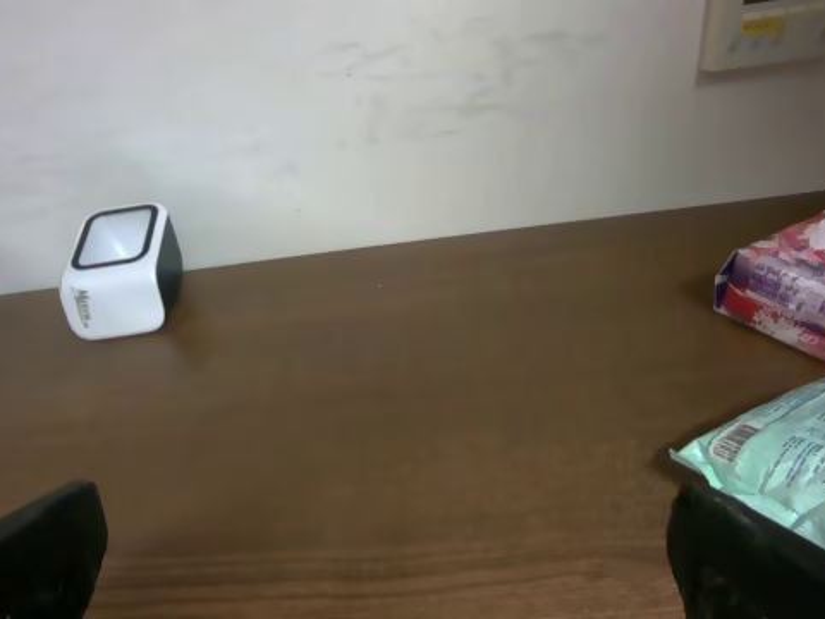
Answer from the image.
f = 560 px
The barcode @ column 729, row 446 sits 252 millimetres from the gripper's fingertips.
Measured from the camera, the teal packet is 251 millimetres away.
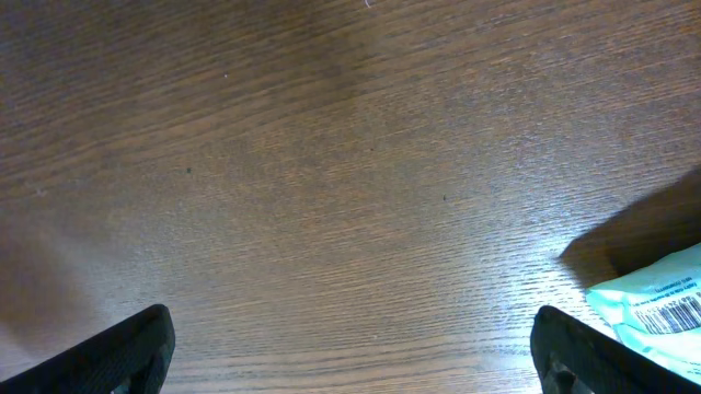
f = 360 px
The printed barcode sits 153 millimetres from the gripper's fingertips.
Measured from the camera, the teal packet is 157 millimetres away.
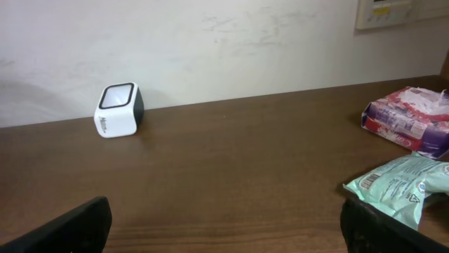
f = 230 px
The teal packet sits 249 millimetres from the gripper's fingertips.
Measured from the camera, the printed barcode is 274 millimetres away.
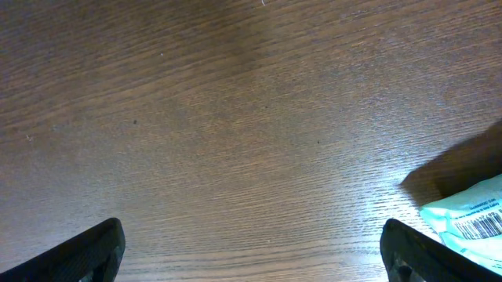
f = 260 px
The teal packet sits 148 millimetres from the gripper's fingertips.
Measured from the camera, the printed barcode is 152 millimetres away.
